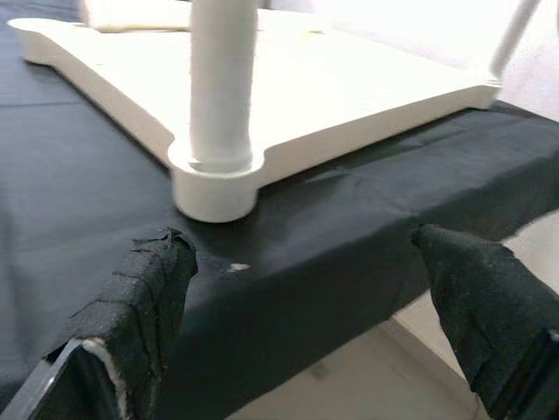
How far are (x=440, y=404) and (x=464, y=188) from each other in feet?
2.617

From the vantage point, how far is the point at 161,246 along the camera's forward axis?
8.5 centimetres

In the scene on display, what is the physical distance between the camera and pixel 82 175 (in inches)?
9.88

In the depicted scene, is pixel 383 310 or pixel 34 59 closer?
pixel 383 310

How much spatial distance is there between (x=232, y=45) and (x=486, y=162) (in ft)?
1.004

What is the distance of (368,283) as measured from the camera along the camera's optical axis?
0.823 ft

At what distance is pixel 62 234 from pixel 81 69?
224mm

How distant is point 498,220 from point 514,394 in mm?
348

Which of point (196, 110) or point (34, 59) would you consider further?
point (34, 59)

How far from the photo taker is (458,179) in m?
0.318

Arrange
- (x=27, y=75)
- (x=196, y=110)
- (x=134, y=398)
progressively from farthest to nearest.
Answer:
1. (x=27, y=75)
2. (x=196, y=110)
3. (x=134, y=398)

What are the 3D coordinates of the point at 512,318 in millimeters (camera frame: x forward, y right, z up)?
(66, 44, -20)

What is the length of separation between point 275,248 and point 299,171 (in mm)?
92

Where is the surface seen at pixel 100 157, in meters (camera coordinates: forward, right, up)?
(0.272, -0.139, 0.041)

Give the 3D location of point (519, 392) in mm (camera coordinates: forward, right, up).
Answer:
(63, 43, -33)

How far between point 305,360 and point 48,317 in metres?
0.160

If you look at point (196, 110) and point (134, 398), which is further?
point (196, 110)

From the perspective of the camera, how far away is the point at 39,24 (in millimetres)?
418

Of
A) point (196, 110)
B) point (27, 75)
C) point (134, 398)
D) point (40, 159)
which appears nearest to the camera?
point (134, 398)

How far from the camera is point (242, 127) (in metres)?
0.199

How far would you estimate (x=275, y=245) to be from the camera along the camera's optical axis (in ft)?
0.718

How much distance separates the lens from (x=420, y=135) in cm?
39.5

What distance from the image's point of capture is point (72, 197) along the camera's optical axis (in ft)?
0.758
